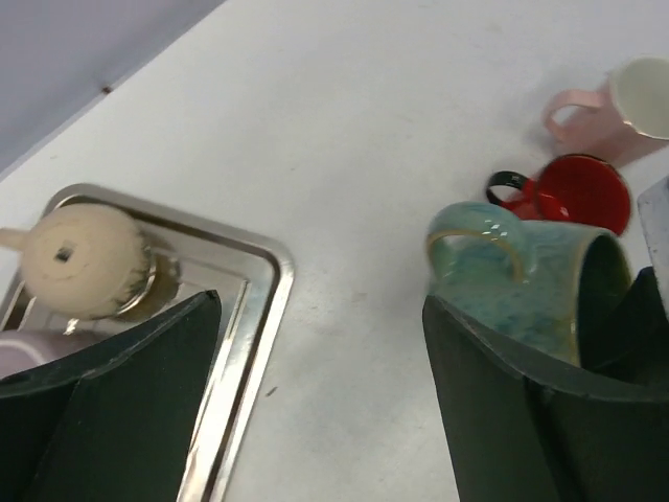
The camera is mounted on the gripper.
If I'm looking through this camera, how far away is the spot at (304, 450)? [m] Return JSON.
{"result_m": 0.387}
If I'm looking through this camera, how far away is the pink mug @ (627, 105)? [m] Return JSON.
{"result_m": 0.364}
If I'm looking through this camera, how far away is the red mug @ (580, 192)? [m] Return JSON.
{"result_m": 0.401}
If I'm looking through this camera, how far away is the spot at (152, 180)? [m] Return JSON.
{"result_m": 0.430}
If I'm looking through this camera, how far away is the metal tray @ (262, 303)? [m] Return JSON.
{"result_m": 0.409}
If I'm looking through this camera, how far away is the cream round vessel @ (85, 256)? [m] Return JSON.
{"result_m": 0.322}
